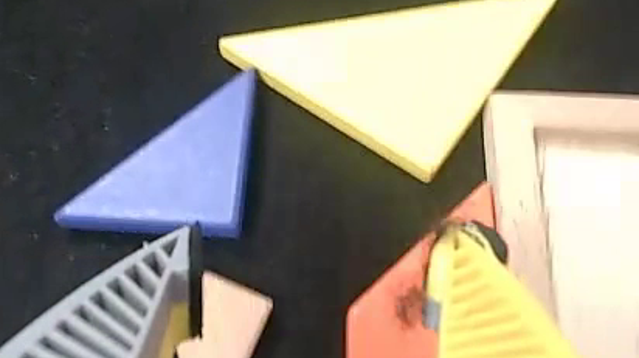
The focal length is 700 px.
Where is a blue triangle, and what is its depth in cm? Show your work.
Position in the image: (172, 183)
Edges: (150, 141), (222, 236)
Span in the image = √((222 - 150)² + (236 - 141)²) = 119 px
Actual span ≈ 3.1 cm
Depth = focal length × actual span / span in the image = 700 × 3.1 / 119 = 18.2 cm
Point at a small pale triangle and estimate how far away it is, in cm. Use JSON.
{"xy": [219, 349], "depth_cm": 15.9}
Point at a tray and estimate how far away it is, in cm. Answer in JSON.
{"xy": [512, 163], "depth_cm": 17.3}
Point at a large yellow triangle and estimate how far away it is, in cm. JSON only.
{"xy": [404, 70], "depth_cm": 18.6}
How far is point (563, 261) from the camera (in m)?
0.165
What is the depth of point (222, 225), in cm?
16.8
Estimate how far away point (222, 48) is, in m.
0.197
